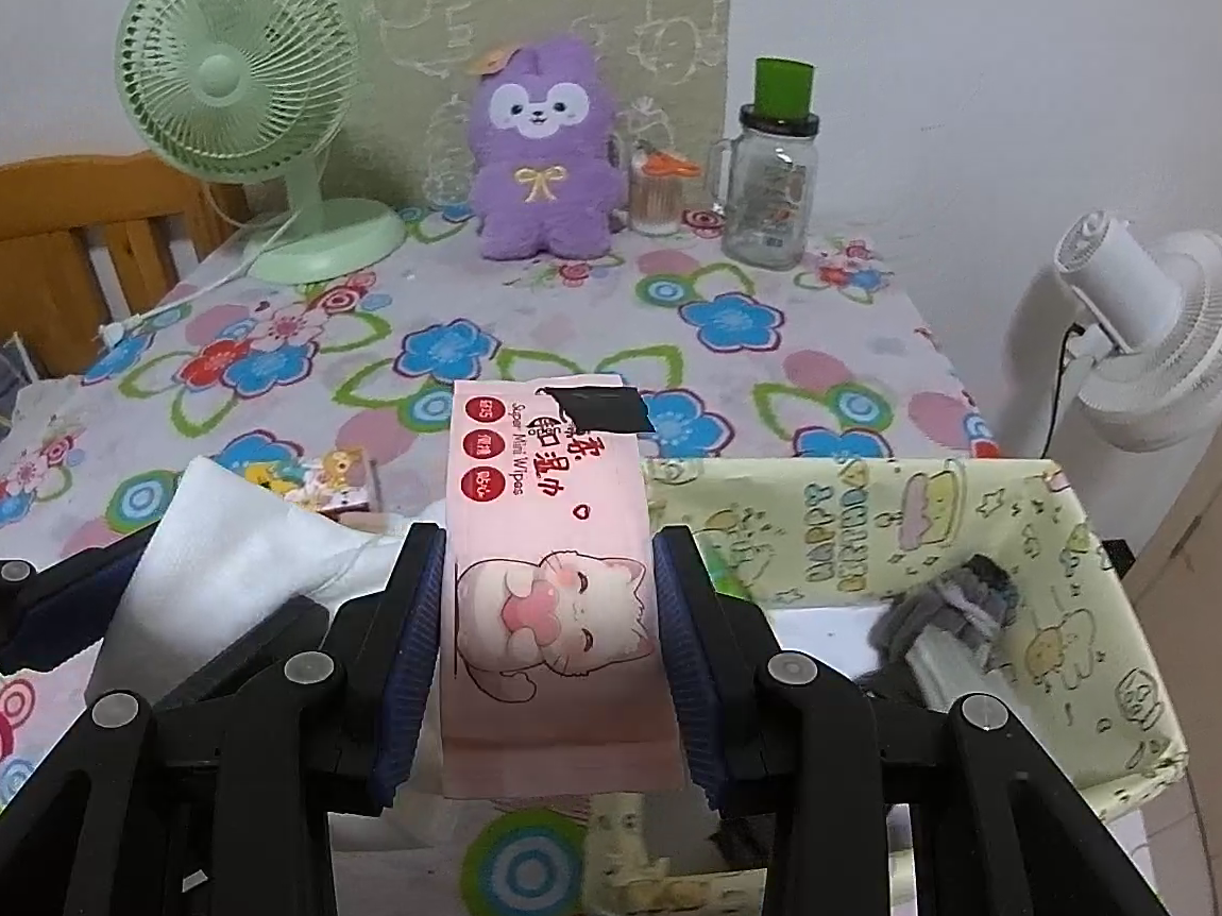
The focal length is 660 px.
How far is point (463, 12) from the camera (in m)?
0.593
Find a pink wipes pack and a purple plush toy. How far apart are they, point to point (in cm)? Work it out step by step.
Pink wipes pack: at (557, 699), depth ≈ 10.1 cm
Purple plush toy: at (540, 129), depth ≈ 55.9 cm
Difference in the image plane ≈ 27.9 cm
Depth difference = 55.9 - 10.1 = 45.8 cm
Straight-line distance = √(difference in the image plane² + depth difference²) = √(27.9² + 45.8²) = 53.6 cm
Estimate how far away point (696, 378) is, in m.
0.443
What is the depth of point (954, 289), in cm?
71.2
